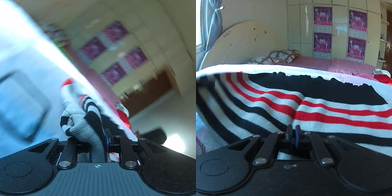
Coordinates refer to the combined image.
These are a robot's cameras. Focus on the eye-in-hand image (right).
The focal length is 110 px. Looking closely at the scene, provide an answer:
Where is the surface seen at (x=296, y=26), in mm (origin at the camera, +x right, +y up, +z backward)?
(62, 1664, -2241)

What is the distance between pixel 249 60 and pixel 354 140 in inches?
62.74

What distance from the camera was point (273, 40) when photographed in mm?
1848

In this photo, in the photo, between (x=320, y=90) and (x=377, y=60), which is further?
(x=377, y=60)

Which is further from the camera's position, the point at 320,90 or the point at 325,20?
the point at 325,20

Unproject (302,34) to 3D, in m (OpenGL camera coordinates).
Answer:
(0.191, 1.486, -2.307)

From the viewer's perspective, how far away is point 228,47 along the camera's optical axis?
3.411ft

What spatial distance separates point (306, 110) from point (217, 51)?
1247 millimetres

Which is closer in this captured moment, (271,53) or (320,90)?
(320,90)

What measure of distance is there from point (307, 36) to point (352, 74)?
5.667 ft

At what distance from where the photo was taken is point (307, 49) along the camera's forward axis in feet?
8.11

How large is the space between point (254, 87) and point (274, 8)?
2.26 m

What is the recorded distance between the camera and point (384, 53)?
2105mm

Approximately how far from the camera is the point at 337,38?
2.10m

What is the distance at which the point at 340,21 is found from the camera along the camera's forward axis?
6.078ft

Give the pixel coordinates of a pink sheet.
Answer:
(327, 63)

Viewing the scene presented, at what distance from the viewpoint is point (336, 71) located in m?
1.13

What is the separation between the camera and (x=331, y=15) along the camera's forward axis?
1.86 m

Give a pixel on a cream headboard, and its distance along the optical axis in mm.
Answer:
[241, 45], 1227 mm
